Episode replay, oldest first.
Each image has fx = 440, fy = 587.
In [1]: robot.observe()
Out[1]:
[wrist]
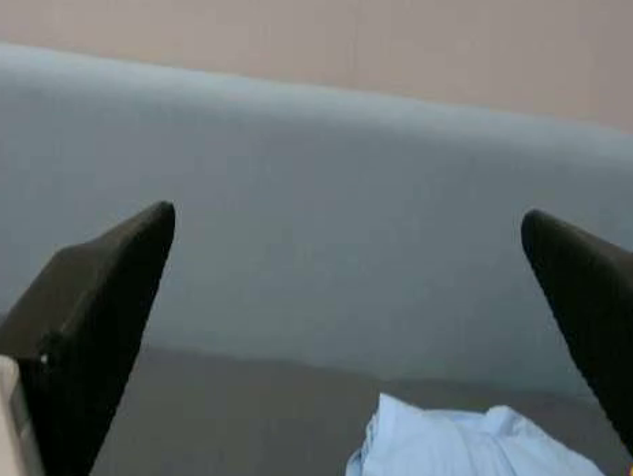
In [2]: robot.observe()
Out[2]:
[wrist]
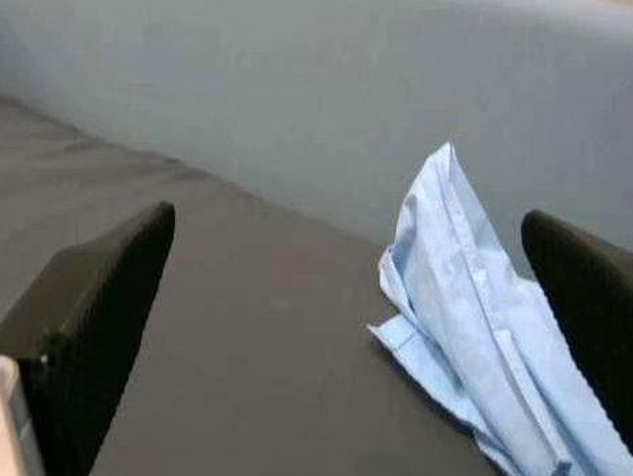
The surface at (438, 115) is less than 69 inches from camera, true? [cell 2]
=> Yes.
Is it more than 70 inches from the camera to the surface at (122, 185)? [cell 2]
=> No.
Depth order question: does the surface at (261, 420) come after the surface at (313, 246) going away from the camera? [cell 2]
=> No.
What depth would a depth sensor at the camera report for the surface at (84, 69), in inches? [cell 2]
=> 35.6 inches from the camera.
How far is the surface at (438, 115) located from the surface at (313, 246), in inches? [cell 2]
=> The distance is about 10.8 inches.
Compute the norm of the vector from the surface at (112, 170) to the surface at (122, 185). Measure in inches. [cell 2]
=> Around 2.3 inches, point to point.
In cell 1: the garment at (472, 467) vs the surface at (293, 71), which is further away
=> It's the surface at (293, 71).
